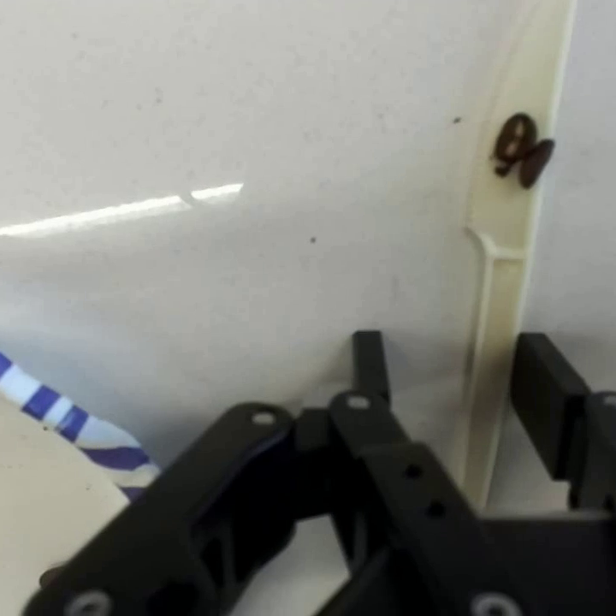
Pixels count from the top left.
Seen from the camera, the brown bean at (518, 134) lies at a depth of 14.8 centimetres.
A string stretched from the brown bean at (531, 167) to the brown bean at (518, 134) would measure 0.8 centimetres.
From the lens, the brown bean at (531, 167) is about 14.9 centimetres away.
